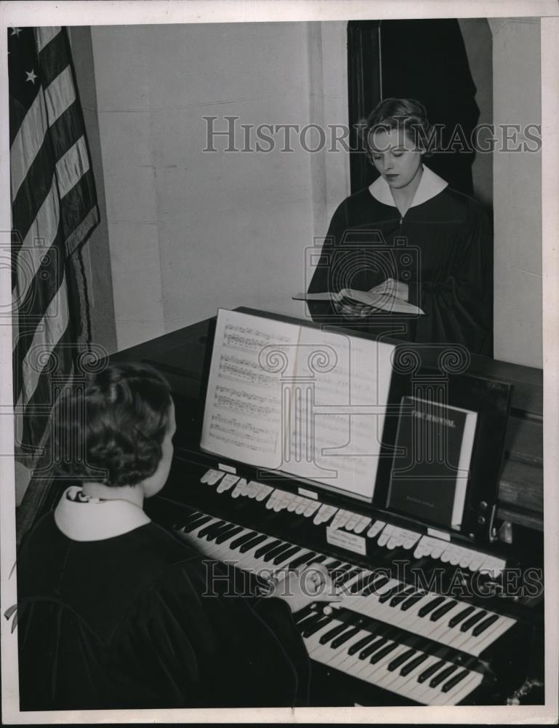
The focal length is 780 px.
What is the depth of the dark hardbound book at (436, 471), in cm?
224.0
